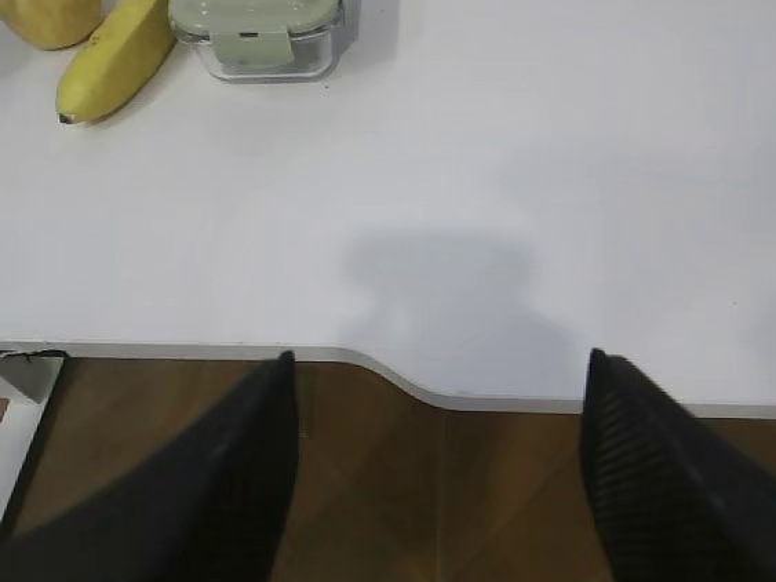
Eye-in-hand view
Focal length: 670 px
In the gripper's frame, the banana located at column 130, row 44 sits relative to its pointing line, up or down, at 0.7 in up.
For the fingertips to be even with the banana located at column 130, row 44, the arm must advance 13.9 in.
From the hand's current position, the banana located at column 130, row 44 is to the left.
